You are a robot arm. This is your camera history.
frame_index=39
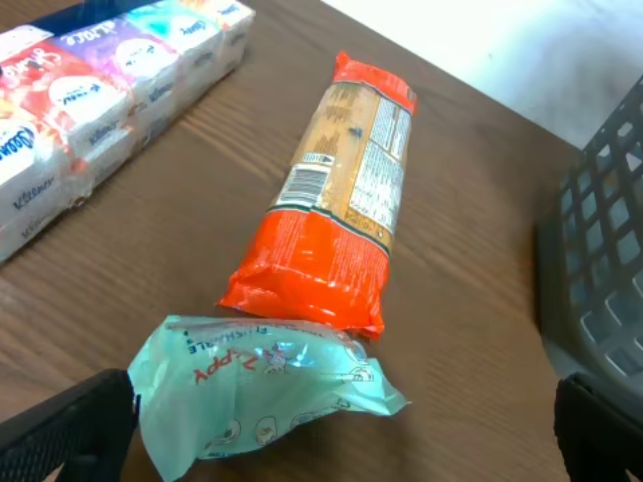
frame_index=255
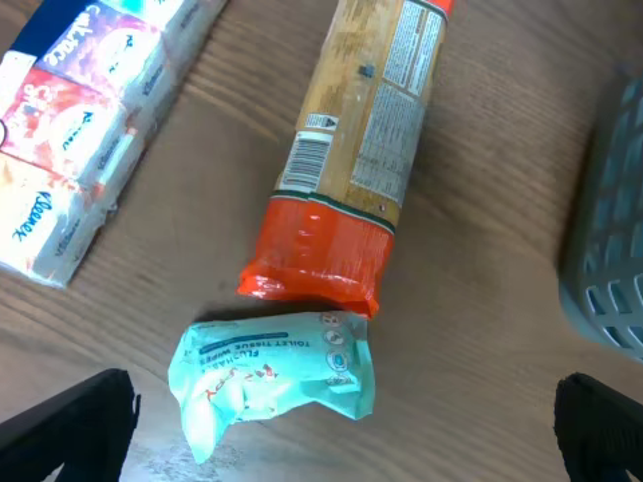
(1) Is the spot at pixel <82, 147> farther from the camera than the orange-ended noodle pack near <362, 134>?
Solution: No.
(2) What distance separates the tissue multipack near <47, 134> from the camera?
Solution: 24.8 cm.
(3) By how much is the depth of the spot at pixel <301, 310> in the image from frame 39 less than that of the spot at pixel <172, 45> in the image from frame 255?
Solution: 4.7 cm.
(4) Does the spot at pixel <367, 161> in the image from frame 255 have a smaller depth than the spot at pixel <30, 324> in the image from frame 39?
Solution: No.
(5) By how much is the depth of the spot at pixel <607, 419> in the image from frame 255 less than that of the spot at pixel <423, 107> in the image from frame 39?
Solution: 40.6 cm.
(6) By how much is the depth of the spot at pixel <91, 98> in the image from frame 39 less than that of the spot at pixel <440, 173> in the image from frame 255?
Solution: 9.2 cm.
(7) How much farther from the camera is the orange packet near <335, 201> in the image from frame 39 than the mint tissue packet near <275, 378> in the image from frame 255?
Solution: 4.6 cm.
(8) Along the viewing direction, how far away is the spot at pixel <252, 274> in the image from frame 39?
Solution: 24.1 cm.
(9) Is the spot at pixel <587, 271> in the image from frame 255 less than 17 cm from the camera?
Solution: No.
